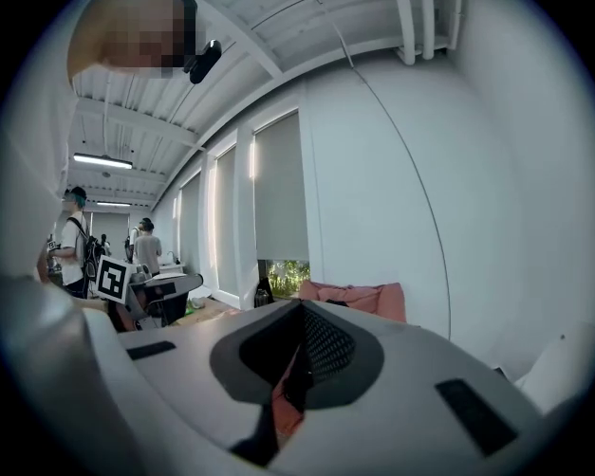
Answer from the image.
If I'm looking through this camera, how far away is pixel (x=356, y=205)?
Around 33.2 in.
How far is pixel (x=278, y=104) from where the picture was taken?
The camera is 46.4 in from pixel (x=278, y=104).
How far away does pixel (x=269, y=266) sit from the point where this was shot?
It's 65.3 in away.
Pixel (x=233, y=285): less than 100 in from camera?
Yes
